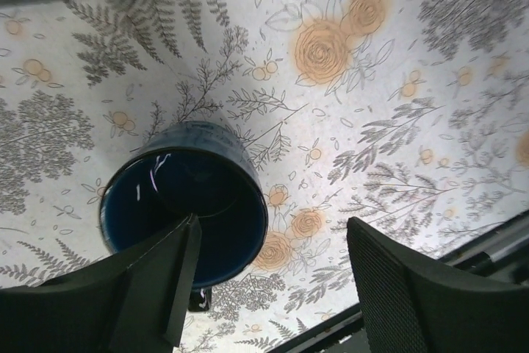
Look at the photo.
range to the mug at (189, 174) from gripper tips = 4.6 inches
